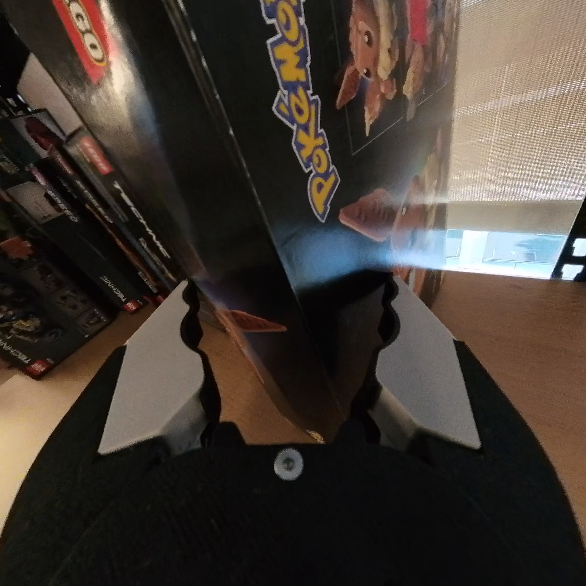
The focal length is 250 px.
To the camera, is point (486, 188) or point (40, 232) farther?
point (40, 232)

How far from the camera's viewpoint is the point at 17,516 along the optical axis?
0.047m

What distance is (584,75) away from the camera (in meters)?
0.227

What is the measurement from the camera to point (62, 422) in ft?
0.202

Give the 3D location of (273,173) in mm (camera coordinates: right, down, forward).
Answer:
(-6, -35, 72)

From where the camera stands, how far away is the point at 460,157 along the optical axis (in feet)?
1.051

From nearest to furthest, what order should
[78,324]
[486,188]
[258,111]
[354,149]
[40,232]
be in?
[258,111], [354,149], [486,188], [40,232], [78,324]

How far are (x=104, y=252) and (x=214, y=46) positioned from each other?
0.438 meters

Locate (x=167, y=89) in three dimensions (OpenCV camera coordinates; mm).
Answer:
(-31, -51, 61)

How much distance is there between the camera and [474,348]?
23.3 cm

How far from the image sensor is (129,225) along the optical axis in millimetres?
294

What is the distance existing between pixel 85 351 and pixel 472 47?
68.3cm

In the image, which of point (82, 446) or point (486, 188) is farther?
point (486, 188)

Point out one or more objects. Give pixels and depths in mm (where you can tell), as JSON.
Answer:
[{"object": "tall black box", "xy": [253, 190], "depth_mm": 69}, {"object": "wooden shelf", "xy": [507, 333], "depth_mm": 234}, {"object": "window", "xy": [507, 250]}]

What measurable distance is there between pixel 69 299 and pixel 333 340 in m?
0.514

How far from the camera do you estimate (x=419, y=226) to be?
0.178 m

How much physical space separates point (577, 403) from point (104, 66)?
317 mm

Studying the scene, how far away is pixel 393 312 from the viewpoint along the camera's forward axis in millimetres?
98
